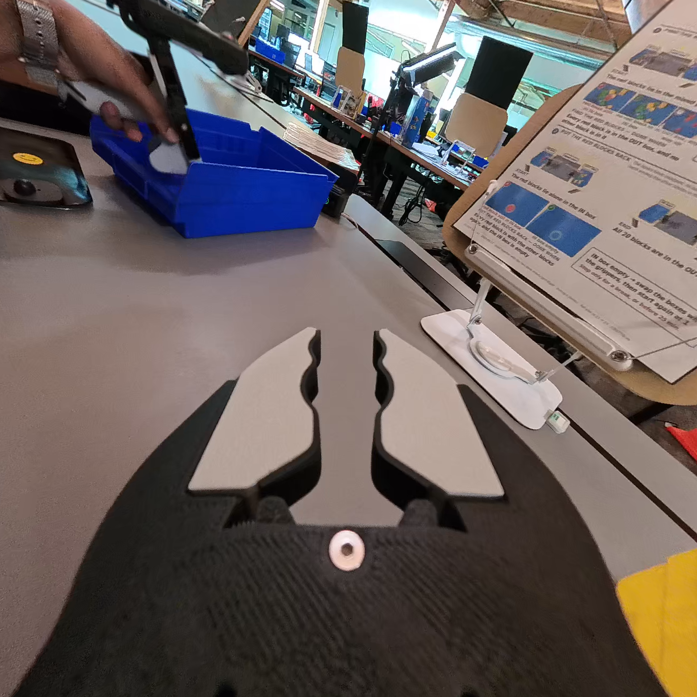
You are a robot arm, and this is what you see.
The spot at pixel column 312, row 19 sits 499.7 cm from the camera.
The estimated depth of the cardboard-backed stand near column 603, row 188 from the camera is 31.5 cm.
The distance of the cardboard-backed stand near column 603, row 188 from the grey table near column 188, row 320 is about 46.1 cm.
The spot at pixel column 264, row 313 appears at a camera distance of 35.0 cm.
The distance of the spot at pixel column 690, row 201 from the spot at pixel column 61, row 442 is about 55.8 cm.
The picture puts the grey table near column 188, row 320 at a depth of 29.9 cm.
The estimated depth of the spot at pixel column 61, row 442 from the camera is 18.8 cm.
The range offset of the spot at pixel column 343, row 345 beyond the spot at pixel column 335, row 689 is 32.8 cm.
